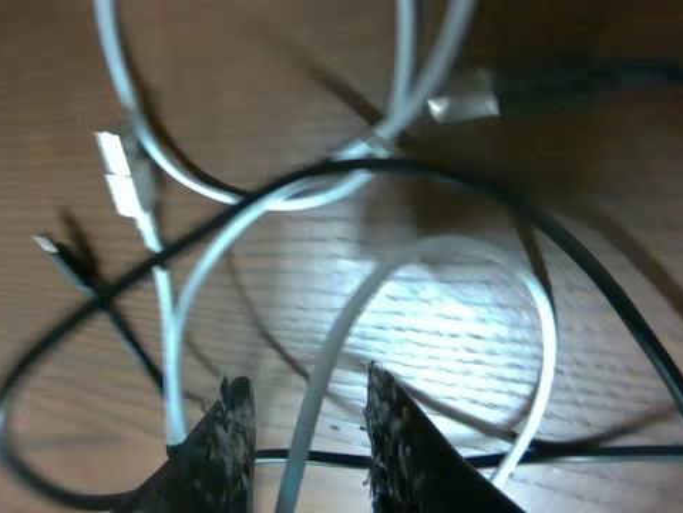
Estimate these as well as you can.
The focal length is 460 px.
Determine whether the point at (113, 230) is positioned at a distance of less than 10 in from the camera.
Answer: Yes
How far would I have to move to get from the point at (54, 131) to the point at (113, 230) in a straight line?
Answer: About 1.4 in
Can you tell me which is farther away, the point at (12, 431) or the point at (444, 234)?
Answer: The point at (12, 431)
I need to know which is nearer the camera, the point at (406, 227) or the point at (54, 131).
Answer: The point at (406, 227)
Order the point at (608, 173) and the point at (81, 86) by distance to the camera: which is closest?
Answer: The point at (608, 173)
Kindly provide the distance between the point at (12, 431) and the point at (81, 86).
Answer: About 7.3 in
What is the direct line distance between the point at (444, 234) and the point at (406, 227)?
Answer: About 0.4 in
